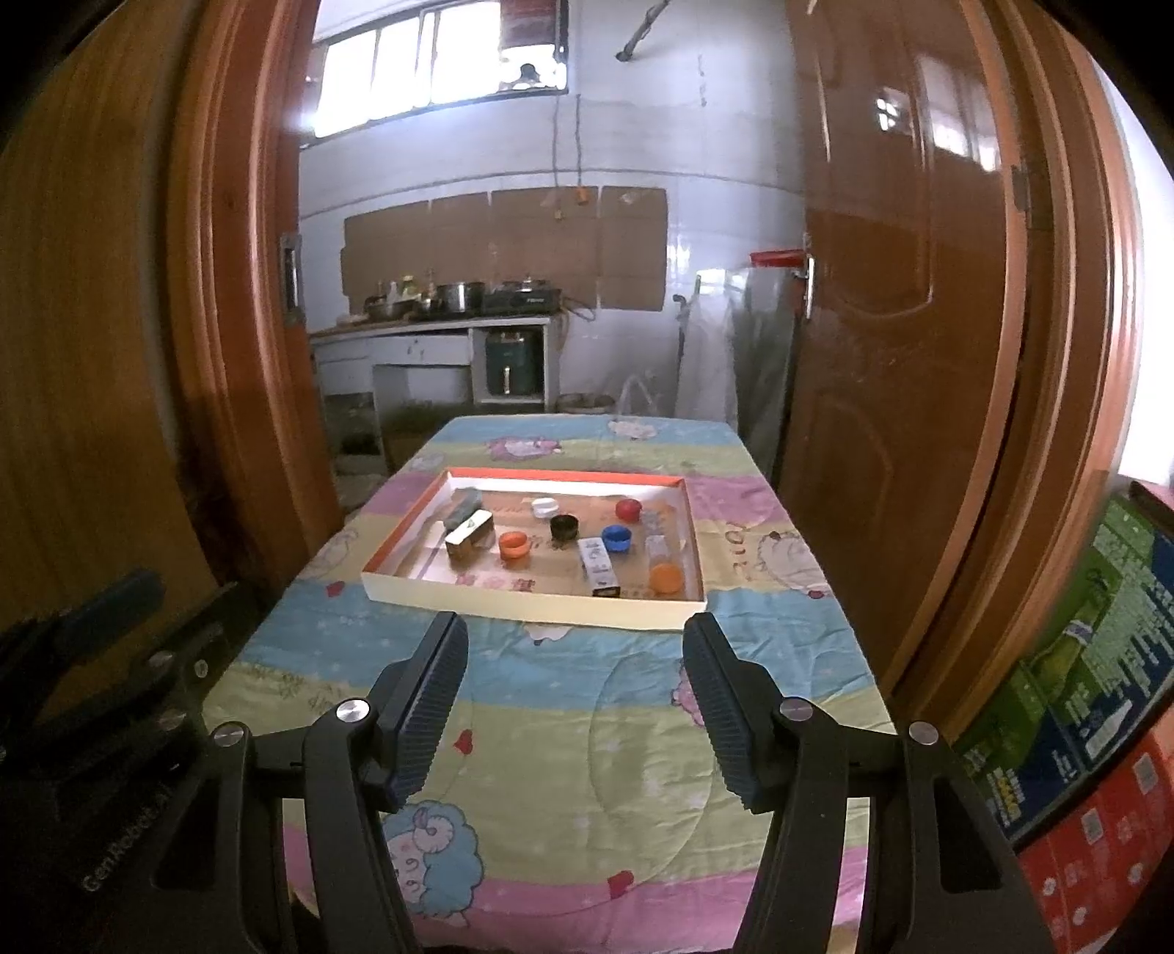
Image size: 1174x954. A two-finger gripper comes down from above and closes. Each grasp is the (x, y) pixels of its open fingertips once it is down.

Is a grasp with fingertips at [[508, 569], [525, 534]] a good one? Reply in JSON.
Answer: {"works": true}

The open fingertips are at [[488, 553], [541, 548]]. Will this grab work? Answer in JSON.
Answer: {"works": true}

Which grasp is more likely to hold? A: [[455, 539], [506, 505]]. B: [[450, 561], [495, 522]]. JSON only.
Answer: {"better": "B", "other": "finger_hits_object"}

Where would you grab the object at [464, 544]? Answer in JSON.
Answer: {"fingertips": [[445, 561], [500, 522]]}

